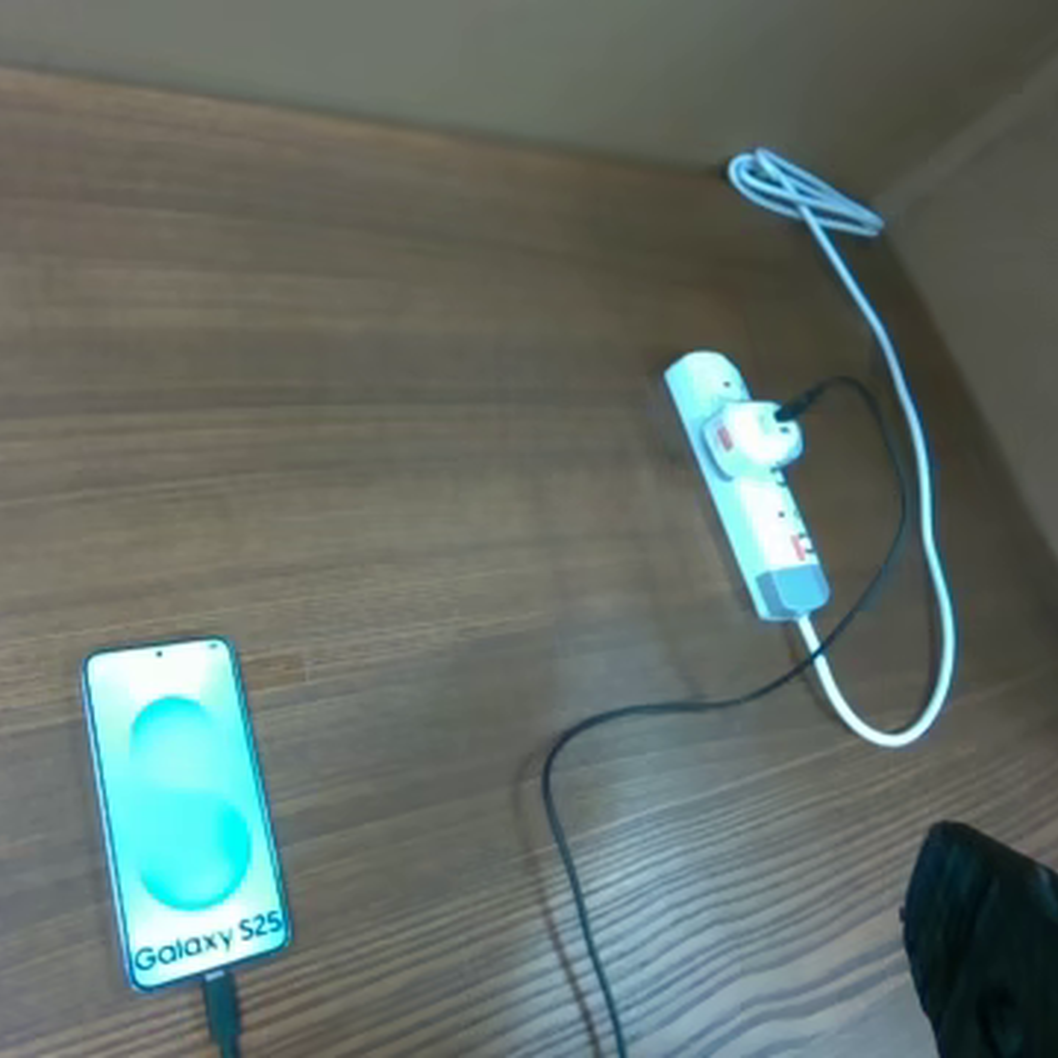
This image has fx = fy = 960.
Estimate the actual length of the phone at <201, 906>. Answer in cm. close to 14.4cm
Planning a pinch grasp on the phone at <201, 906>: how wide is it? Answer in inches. Just about 2.7in.
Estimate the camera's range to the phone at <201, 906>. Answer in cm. Its depth is about 41.0cm.
